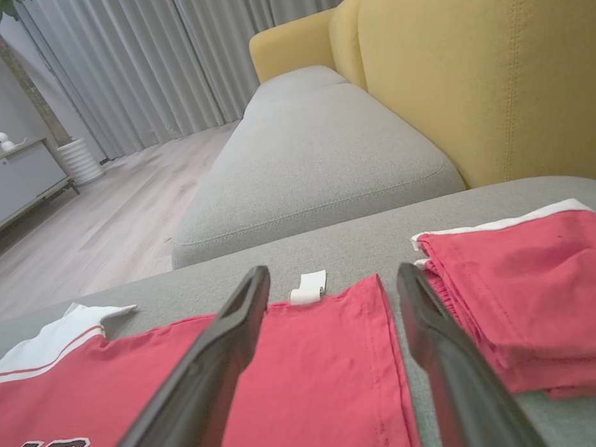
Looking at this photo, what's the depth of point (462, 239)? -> 23.1 centimeters
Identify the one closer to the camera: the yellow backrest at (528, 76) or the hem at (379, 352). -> the hem
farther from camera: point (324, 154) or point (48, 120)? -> point (48, 120)
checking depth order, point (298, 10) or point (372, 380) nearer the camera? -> point (372, 380)
